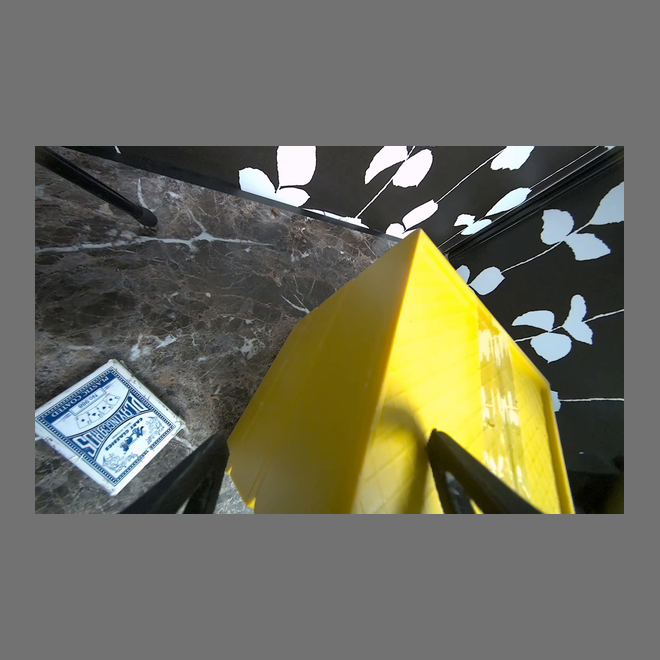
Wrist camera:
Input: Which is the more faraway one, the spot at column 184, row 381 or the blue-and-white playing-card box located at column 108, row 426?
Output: The spot at column 184, row 381.
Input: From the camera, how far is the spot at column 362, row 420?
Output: 8.3 cm.
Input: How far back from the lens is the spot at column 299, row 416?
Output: 13.0 cm.
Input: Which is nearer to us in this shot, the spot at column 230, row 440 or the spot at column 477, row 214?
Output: The spot at column 230, row 440.
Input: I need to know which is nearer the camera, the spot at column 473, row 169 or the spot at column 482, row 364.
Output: The spot at column 482, row 364.
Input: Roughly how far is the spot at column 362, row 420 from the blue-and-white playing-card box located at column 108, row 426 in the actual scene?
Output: 23.6 cm.
